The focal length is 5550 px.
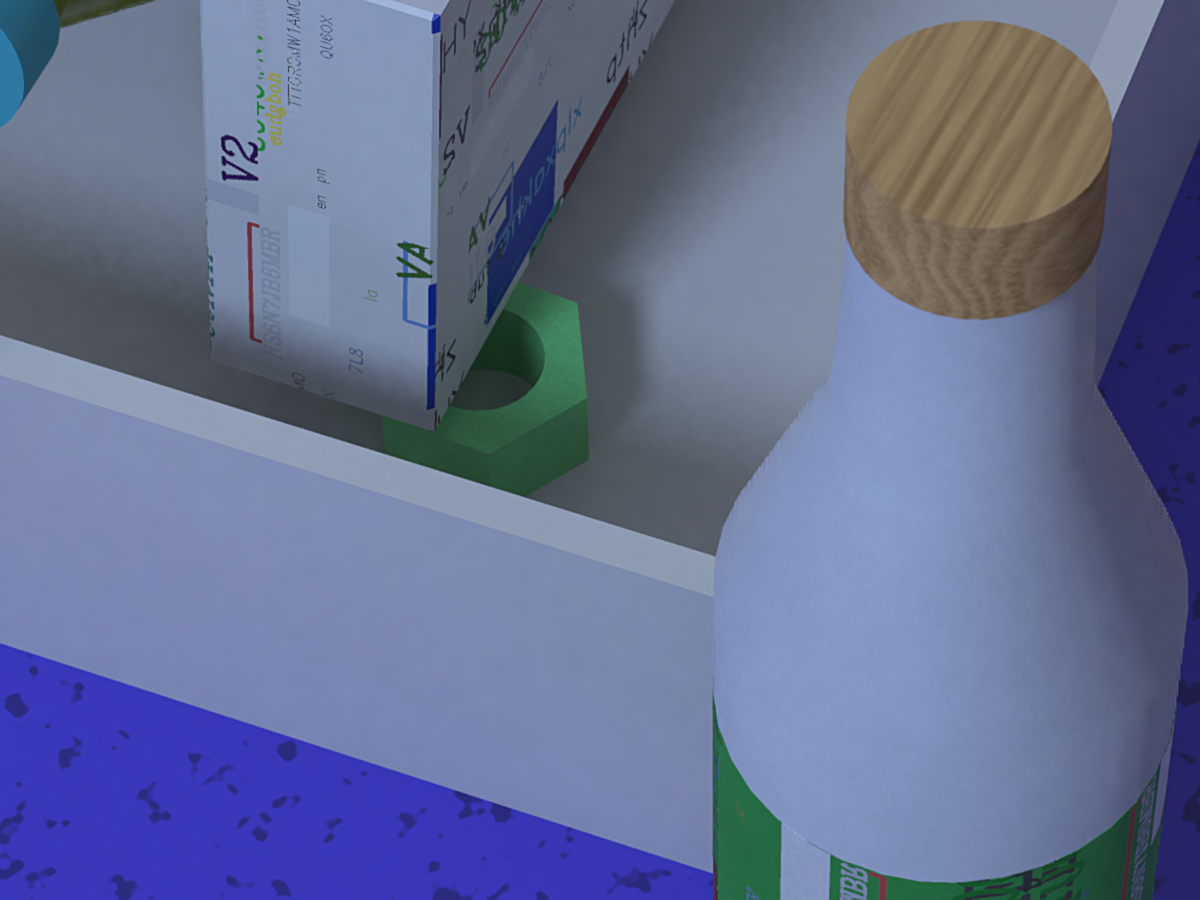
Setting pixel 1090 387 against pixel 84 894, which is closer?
pixel 1090 387

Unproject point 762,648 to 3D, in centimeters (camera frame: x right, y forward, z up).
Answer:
(2.0, 68.8, -2.5)

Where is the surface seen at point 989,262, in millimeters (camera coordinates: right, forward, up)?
(44, 621, 21)

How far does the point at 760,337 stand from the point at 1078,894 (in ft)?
0.642

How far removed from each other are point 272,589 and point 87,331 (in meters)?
0.091

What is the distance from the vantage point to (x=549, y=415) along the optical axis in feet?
2.829

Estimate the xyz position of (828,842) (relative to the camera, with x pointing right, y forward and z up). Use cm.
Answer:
(2.9, 70.3, -5.0)

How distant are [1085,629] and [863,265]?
67 millimetres

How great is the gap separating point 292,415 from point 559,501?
0.046m

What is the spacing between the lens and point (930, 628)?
0.670 metres

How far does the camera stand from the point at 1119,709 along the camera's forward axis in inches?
27.00

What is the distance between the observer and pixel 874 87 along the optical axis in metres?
0.628

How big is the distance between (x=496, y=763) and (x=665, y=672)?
49mm

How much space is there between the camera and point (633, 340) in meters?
0.891

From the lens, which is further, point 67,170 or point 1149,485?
point 67,170

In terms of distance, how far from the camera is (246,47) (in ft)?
2.650

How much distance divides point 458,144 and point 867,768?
167 mm

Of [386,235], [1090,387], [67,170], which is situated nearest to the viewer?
[1090,387]

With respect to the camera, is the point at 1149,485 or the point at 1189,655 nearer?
the point at 1149,485

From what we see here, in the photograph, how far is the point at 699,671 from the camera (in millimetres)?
793

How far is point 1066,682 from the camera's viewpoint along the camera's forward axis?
2.225 ft

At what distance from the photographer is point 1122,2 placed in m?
0.837

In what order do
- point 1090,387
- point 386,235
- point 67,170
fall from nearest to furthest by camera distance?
point 1090,387
point 386,235
point 67,170
